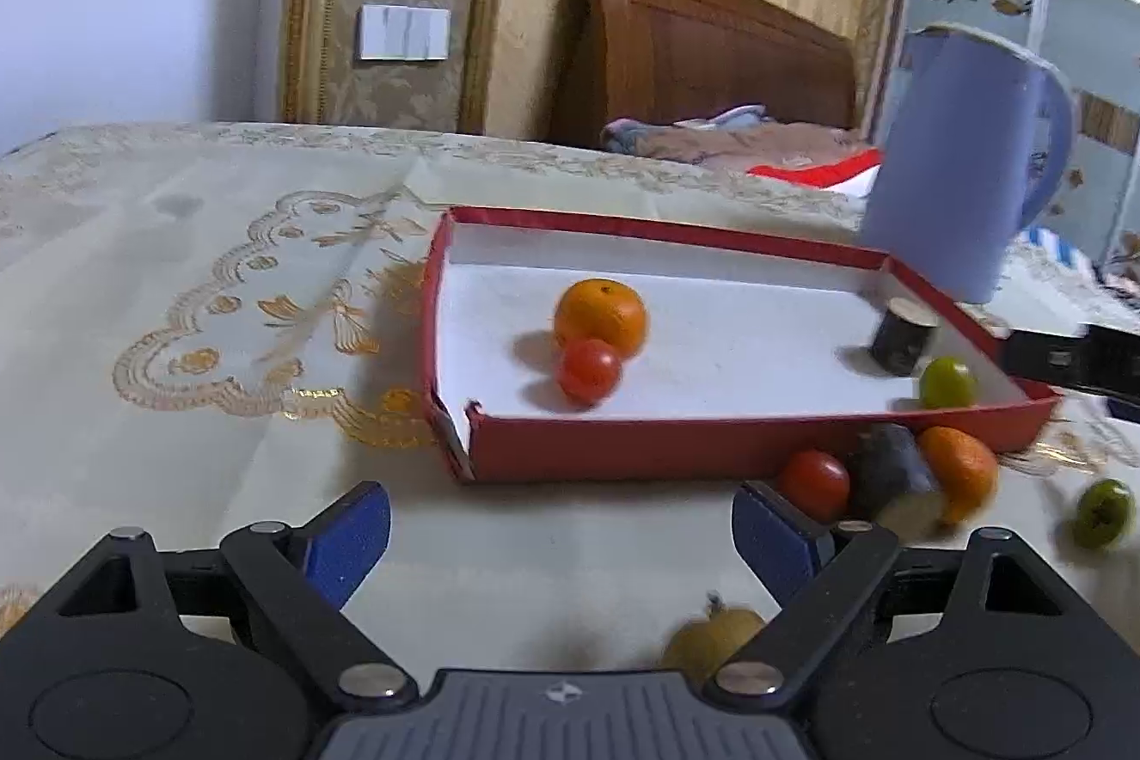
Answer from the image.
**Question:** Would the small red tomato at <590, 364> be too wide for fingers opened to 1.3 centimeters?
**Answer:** yes

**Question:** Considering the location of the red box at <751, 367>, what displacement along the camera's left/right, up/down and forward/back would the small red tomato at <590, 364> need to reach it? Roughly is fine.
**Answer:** 8 centimeters to the right; 0 centimeters down; 6 centimeters forward

